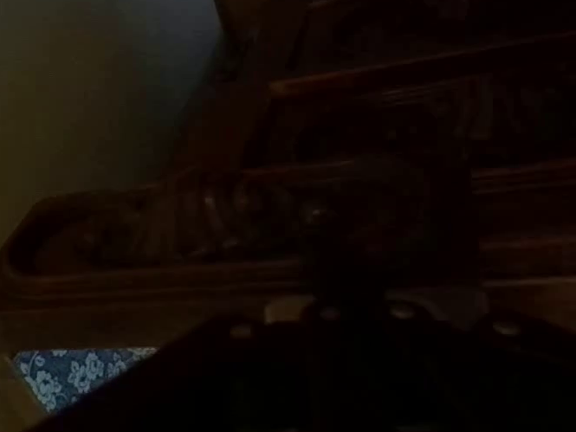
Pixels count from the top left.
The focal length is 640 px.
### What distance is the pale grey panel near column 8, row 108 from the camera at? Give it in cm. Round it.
53

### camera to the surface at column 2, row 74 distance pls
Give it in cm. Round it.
53

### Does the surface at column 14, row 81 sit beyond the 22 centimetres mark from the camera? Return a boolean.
true

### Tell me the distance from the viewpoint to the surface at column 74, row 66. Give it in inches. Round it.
25

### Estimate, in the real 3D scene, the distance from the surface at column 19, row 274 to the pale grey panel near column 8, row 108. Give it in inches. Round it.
14

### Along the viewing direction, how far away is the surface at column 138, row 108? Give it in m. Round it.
0.79

